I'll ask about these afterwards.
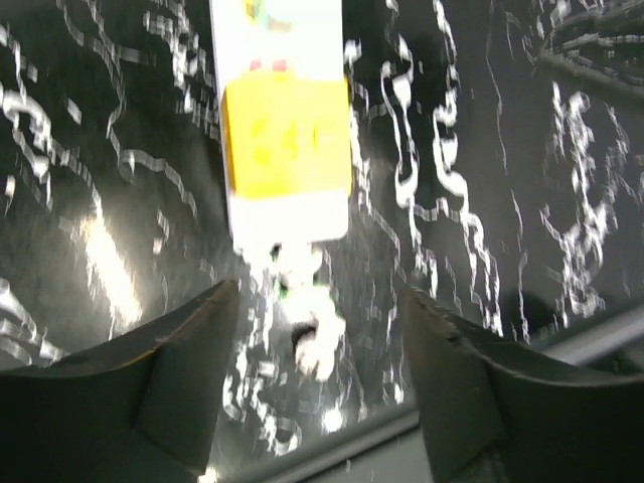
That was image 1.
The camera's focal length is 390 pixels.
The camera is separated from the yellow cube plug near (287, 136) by 18.9 centimeters.
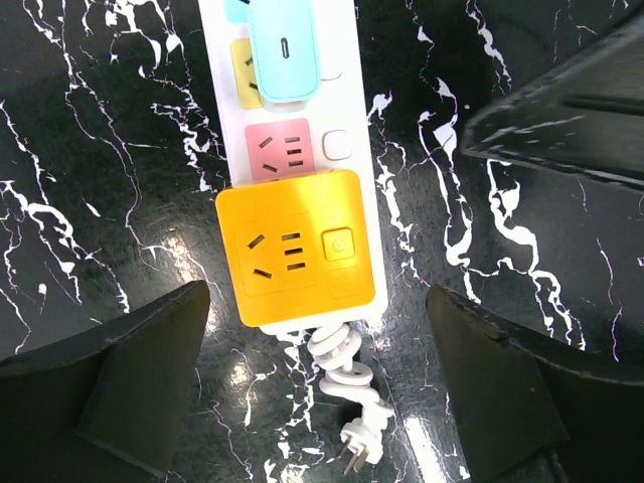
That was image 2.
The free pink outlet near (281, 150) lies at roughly 21.1 centimeters from the camera.
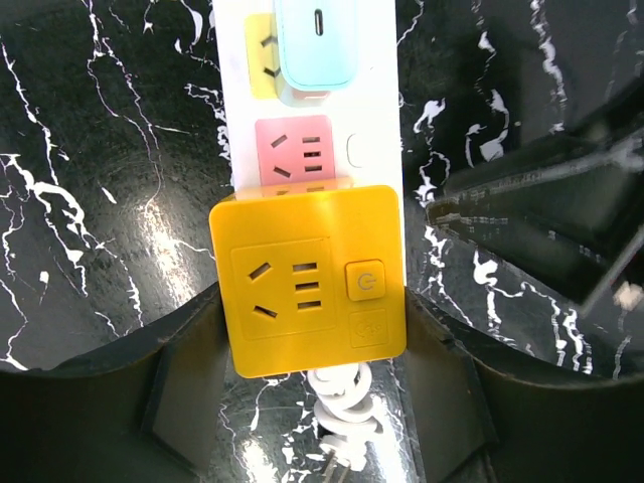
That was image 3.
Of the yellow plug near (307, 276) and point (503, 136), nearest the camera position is the yellow plug near (307, 276).
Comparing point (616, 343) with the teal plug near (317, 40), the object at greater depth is point (616, 343).
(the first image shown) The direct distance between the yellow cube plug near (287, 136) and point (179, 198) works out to 11.2 centimeters.
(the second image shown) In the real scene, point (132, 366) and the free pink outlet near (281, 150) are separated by 14.6 centimeters, point to point.
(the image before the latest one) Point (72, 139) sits 22.5 centimeters from the camera.
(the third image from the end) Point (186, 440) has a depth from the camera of 9.6 centimeters.
